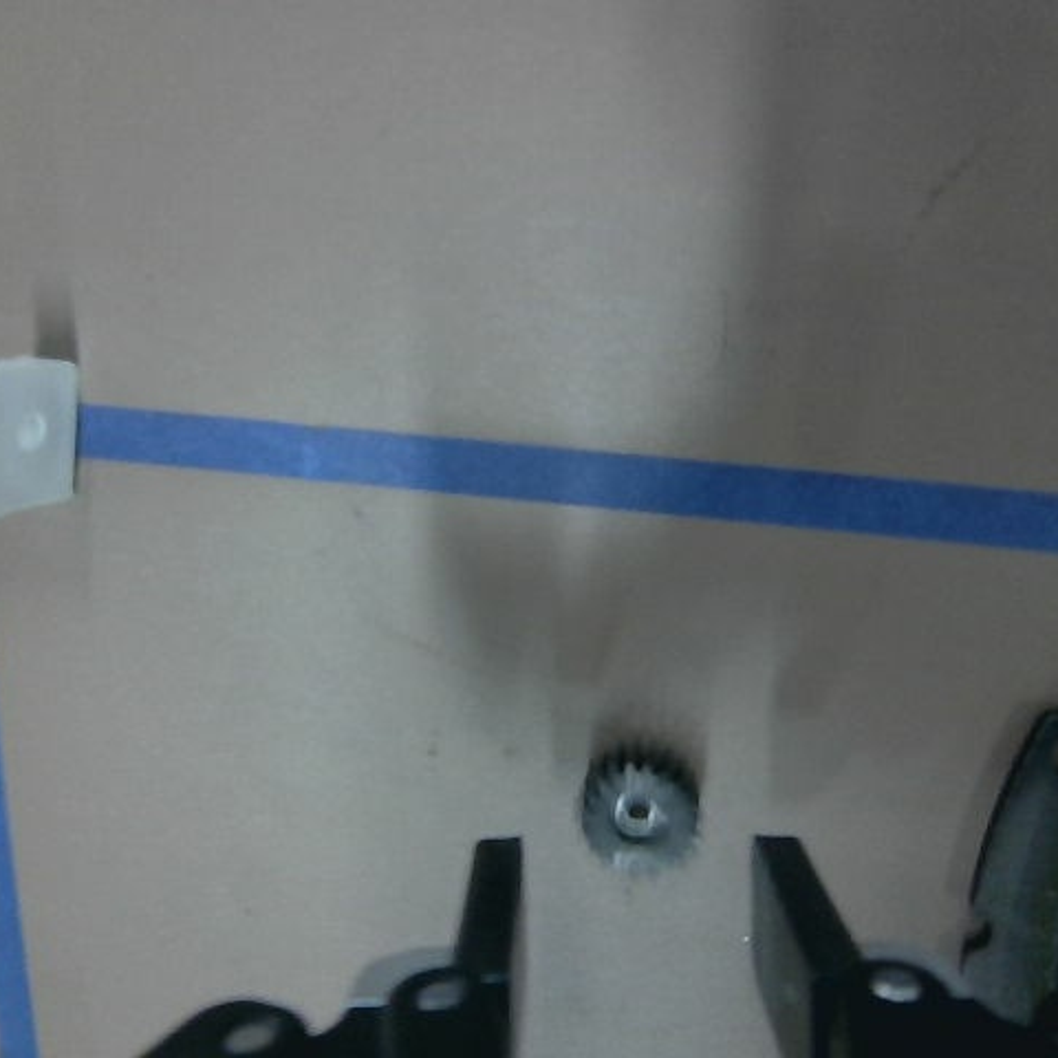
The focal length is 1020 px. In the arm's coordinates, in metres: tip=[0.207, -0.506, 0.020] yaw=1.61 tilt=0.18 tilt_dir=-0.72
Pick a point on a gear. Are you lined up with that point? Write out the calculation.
Gear: at (642, 792)
Spot straight below the gripper: (644, 805)
Error right in the picture ≈ -0.001 m
Error up in the picture ≈ 0.002 m
Picture right, in the arm's axes = (cos(yaw), sin(yaw)) = (cos(1.61), sin(1.61)) = (-0.039, 0.999)
Picture up, in the arm's axes = (-sin(yaw), cos(yaw)) = (-0.999, -0.039)
Move = error right × picture right + error up × picture up = -0.001 × (-0.039, 0.999) + 0.002 × (-0.999, -0.039) = (-0.002, -0.001) m
Goal = tip + move = (0.207, -0.506) + (-0.002, -0.001) = (0.205, -0.507) m
Length of the move = √((-0.002)² + (-0.001)²) = 0.002 m
Lined up (within 0.02 m)? 0.002 < 0.02, so yes
